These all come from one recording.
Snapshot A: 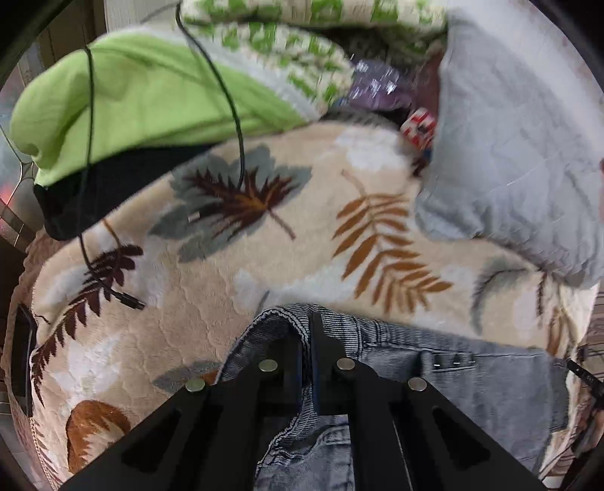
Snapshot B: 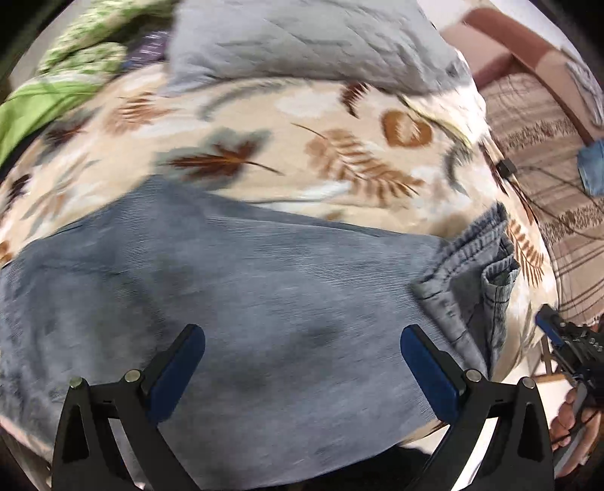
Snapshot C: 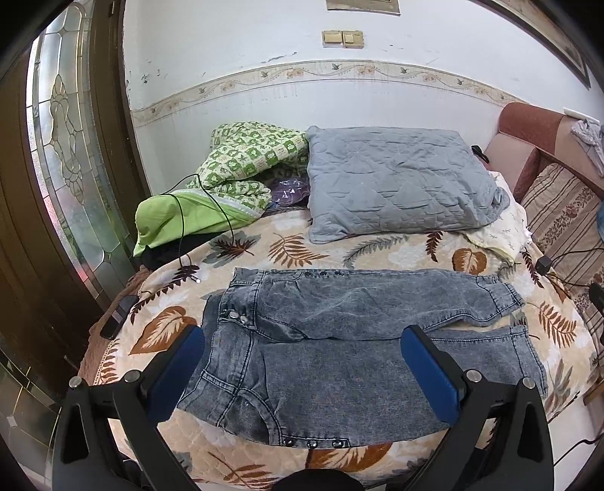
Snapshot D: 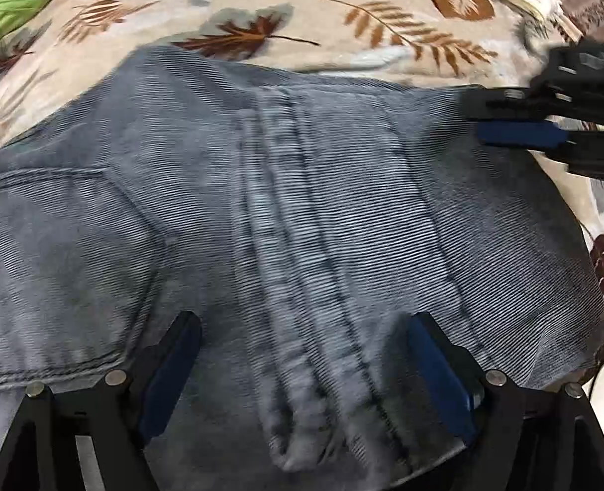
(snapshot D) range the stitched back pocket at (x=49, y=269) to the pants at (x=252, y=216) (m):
0.101
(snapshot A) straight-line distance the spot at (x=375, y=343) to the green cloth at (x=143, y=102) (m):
0.262
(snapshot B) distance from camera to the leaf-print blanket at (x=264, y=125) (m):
0.268
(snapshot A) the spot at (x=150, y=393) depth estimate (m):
0.140
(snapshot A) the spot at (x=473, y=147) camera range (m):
0.197
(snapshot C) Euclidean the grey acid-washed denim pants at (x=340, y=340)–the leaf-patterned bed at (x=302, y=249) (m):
0.305
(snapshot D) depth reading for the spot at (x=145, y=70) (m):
0.137
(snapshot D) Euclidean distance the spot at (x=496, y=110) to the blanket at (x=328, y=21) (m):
0.180
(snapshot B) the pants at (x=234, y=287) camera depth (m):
0.160
